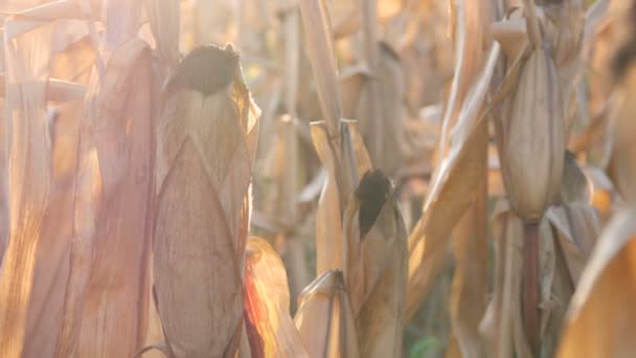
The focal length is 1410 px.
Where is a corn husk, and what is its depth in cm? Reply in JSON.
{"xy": [534, 138], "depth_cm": 147.3}
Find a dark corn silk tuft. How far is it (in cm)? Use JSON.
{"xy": [207, 67], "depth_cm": 124.3}
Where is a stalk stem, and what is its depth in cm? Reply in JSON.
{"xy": [530, 285], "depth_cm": 151.8}
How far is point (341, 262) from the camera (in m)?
1.408
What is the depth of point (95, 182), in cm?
134.7
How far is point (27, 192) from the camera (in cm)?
136.5
